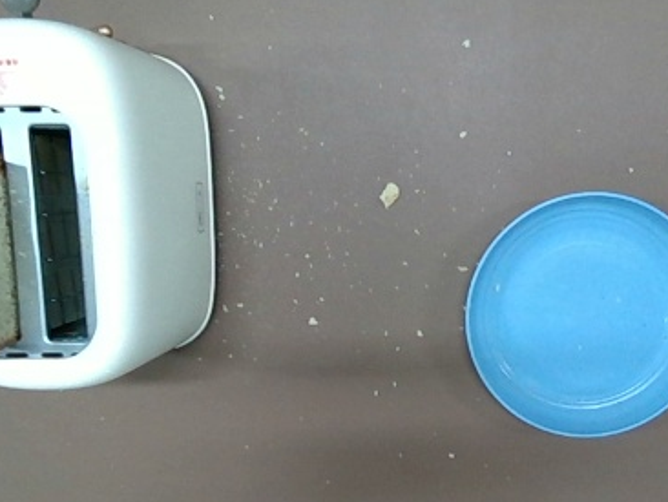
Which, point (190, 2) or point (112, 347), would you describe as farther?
point (190, 2)

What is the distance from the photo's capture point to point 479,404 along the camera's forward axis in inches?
22.77

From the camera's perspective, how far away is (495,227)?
1.852 ft

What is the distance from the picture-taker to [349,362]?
0.59 meters

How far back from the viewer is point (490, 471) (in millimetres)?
582

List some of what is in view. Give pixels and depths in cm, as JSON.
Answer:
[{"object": "blue plate", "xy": [592, 316], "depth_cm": 55.4}, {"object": "white toaster", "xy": [135, 209], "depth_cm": 45.1}]

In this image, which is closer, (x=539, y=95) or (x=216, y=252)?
(x=539, y=95)

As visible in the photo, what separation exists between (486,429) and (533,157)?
22.9 cm

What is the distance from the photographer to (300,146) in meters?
0.58

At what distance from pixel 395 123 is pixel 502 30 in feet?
0.36

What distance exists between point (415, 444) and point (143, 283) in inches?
10.56

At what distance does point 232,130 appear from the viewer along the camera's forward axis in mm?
588

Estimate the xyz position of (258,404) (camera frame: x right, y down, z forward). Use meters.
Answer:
(-0.063, 0.130, 0.606)

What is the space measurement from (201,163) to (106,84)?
0.13 metres

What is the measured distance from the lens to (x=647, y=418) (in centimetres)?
53.9

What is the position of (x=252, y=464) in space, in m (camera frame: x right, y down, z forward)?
(-0.069, 0.184, 0.612)

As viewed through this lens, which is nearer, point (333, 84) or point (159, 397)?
point (333, 84)

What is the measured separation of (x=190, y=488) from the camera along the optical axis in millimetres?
621
